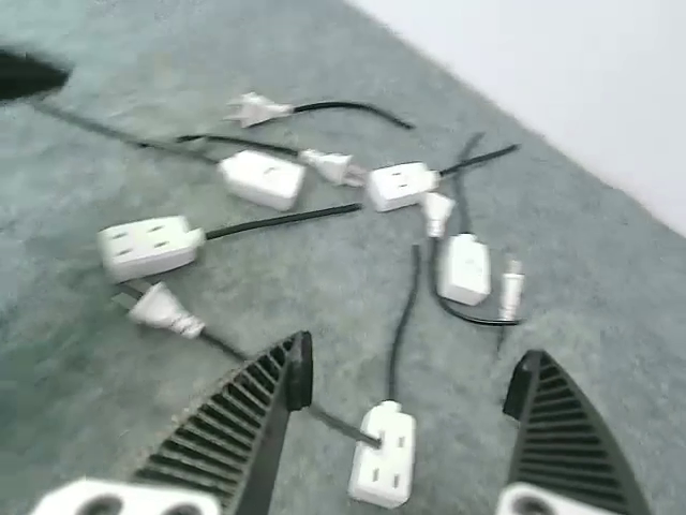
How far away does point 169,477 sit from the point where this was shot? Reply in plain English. 7.9cm from the camera.
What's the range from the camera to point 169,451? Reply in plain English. It's about 8.4cm away.
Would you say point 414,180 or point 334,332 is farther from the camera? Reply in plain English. Point 414,180.
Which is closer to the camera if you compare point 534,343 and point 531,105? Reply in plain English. Point 534,343, by the look of it.
